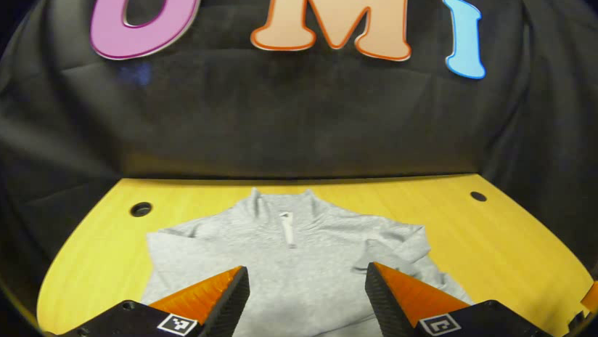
<question>Next: depth of the point at <414, 175> minus depth of the light grey zip-neck sweatshirt at <295, 296>.
A: 337.0 centimetres
B: 155.5 centimetres
C: 71.8 centimetres
D: 33.1 centimetres</question>
<answer>D: 33.1 centimetres</answer>
<question>checking depth order, the point at <355, 260> or the point at <336, 168> nearer the camera?
A: the point at <355, 260>
B: the point at <336, 168></question>
<answer>A: the point at <355, 260></answer>
<question>Can you tell if the point at <206, 315> is closer to the camera than the yellow wooden tabletop at <498, 245>?
A: No
B: Yes</question>
<answer>B: Yes</answer>
